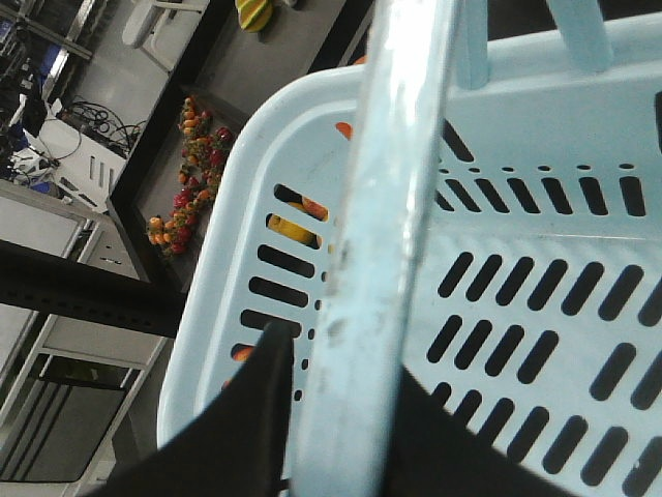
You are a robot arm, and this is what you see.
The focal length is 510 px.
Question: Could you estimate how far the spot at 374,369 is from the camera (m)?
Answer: About 0.075 metres.

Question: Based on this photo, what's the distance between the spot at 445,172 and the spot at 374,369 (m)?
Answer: Around 0.211 metres, point to point.

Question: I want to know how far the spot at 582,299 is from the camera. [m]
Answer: Close to 0.278 metres.

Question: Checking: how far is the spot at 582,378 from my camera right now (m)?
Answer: It's 0.268 metres away.

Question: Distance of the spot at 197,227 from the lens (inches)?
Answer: About 48.1 inches from the camera.

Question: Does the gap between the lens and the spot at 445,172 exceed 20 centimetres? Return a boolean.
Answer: true

